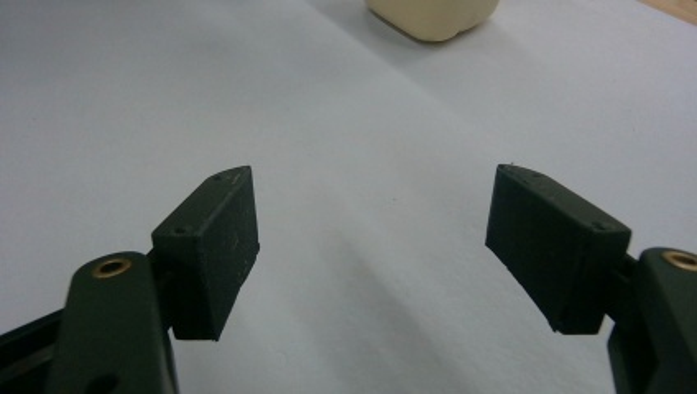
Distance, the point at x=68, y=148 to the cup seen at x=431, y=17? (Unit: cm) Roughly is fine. Approximately 23 cm.
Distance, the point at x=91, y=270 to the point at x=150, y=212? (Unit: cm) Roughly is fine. Approximately 11 cm.
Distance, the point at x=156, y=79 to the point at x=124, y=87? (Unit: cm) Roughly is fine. Approximately 2 cm.
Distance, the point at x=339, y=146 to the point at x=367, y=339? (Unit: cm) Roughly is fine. Approximately 10 cm.
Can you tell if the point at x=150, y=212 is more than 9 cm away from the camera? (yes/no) Yes.
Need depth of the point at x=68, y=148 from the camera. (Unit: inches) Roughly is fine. Approximately 8 in.
